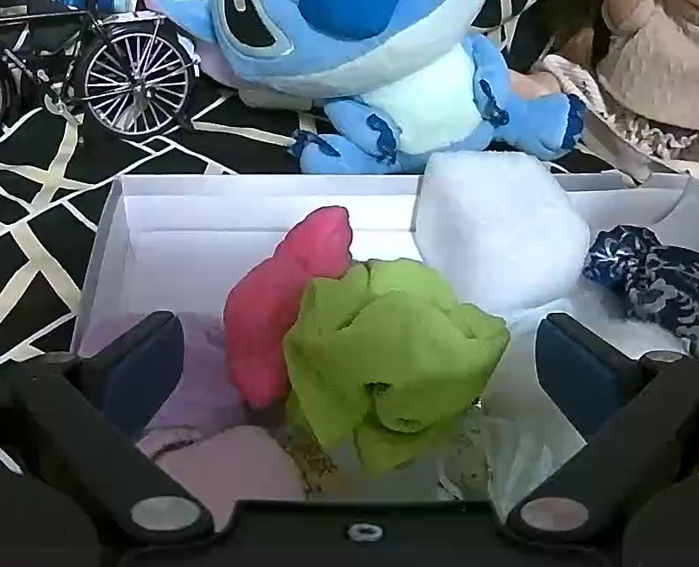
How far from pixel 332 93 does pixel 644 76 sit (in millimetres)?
193

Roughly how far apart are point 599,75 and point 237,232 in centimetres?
25.1

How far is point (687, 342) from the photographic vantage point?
227 mm

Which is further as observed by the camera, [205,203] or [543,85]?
[543,85]

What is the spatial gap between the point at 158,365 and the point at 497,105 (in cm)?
25.4

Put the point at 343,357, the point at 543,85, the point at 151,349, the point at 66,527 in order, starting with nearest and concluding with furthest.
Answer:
1. the point at 66,527
2. the point at 151,349
3. the point at 343,357
4. the point at 543,85

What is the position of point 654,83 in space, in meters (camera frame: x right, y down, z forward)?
(0.185, -0.115, 0.358)

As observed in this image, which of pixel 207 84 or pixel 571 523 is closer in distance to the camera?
pixel 571 523

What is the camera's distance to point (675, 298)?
0.801 ft

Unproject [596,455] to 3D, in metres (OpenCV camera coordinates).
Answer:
(0.029, 0.021, 0.074)

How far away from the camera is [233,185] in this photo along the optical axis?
0.286 meters

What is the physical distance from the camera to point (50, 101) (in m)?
0.341

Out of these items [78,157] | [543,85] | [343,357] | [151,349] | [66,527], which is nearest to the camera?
[66,527]

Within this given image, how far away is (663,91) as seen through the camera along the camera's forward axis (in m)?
0.357

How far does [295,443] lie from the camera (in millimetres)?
171

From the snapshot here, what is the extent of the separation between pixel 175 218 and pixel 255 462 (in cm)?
15.7

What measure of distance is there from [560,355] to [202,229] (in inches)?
7.98

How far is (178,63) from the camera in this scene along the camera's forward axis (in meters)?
0.357

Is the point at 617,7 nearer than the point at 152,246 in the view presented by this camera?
No

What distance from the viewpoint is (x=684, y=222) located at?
1.071 ft

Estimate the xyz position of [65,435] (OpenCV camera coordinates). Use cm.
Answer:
(-3.6, 2.0, 7.8)

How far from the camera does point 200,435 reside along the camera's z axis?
0.169 meters

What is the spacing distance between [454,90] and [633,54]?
0.128 meters
